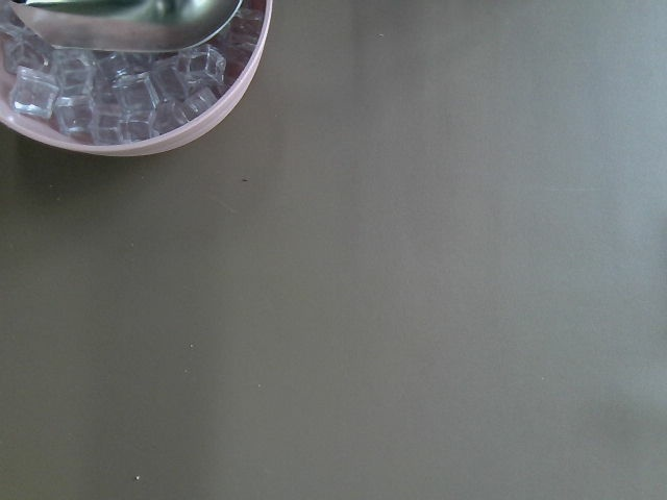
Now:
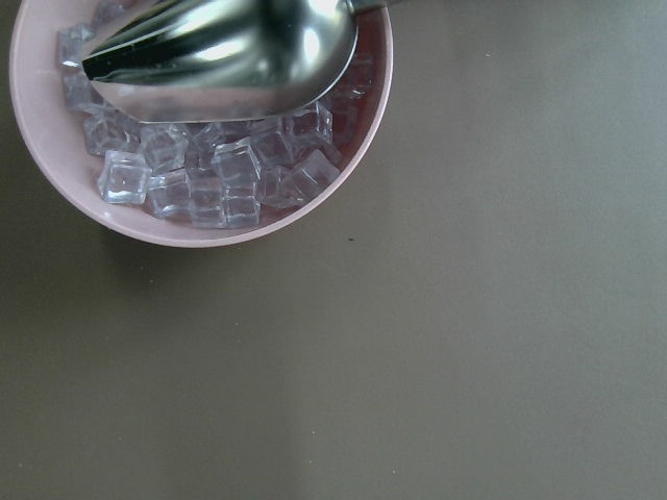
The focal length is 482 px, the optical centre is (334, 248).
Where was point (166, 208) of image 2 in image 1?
[73, 129]
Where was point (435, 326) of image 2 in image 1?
[309, 262]
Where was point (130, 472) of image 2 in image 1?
[20, 367]
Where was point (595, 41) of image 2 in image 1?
[472, 33]
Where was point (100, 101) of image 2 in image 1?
[21, 25]
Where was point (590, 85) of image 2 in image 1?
[464, 71]
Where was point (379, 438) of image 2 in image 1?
[250, 354]
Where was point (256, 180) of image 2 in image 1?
[153, 109]
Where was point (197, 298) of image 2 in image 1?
[99, 218]
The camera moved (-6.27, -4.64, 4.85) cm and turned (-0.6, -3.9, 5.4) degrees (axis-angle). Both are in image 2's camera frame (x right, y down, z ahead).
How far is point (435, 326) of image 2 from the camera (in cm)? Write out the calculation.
Match in image 1: (309, 262)
Lens distortion: small
Without the rotation = (309, 262) rotated by (0.6, 3.9, -5.4) degrees = (343, 258)
Disparity in x = 343 - 435 = -92 px
Pixels from centre = 343 - 334 = 9 px
Depth = (focal length * move right - pixels from centre * move ahead) / disparity = (482 * (-6.27) - 9 * 4.85) / (-92) = (-3022.14 - 43.65) / (-92) = -3065.79 / (-92) = 33.3 cm
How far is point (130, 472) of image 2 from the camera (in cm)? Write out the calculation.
Match in image 1: (20, 367)
Lens distortion: small
Without the rotation = (20, 367) rotated by (0.6, 3.9, -5.4) degrees = (77, 383)
Disparity in y = 383 - 472 = -89 px
Pixels from centre = 383 - 248 = 135 px
Depth = (focal length * move down - pixels from centre * move ahead) / disparity = (482 * (-4.64) - 135 * 4.85) / (-89) = (-2236.48 - 654.75) / (-89) = -2891.23 / (-89) = 32.5 cm
